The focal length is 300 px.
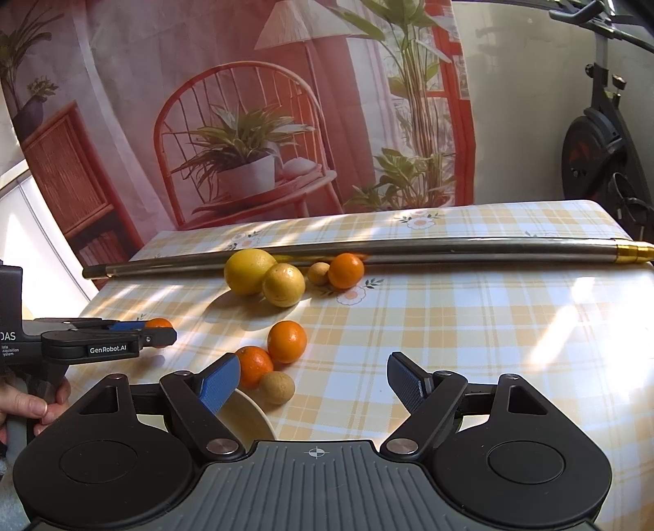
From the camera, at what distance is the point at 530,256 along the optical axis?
0.262m

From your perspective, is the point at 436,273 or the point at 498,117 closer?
the point at 436,273

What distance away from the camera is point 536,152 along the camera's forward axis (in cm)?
94.7

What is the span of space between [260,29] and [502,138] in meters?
1.032

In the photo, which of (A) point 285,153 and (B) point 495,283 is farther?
(A) point 285,153

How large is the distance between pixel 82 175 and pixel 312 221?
56.0 centimetres

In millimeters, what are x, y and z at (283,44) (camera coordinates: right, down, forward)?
(-67, -534, 517)

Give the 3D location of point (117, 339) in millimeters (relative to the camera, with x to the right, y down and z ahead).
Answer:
(-155, 42, 204)

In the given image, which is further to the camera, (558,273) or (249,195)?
(249,195)

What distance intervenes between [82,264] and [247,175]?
0.500 metres

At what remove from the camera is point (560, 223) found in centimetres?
30.9

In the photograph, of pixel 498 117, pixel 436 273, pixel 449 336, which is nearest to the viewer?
pixel 449 336

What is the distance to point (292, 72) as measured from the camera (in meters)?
0.563

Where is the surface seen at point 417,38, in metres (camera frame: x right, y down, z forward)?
(0.274, -0.651, 0.571)

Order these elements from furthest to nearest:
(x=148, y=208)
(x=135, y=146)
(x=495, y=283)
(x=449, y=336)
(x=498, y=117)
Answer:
(x=498, y=117), (x=148, y=208), (x=135, y=146), (x=495, y=283), (x=449, y=336)

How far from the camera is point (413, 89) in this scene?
65.4 centimetres

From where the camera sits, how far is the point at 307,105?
621 mm

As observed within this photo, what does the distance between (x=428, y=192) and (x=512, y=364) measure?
0.745m

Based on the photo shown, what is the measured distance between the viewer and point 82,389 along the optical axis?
0.295 m

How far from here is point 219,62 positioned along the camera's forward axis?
1.653 ft

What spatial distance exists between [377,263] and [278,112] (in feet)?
1.604

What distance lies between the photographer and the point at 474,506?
37mm

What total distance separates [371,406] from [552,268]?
24.4cm
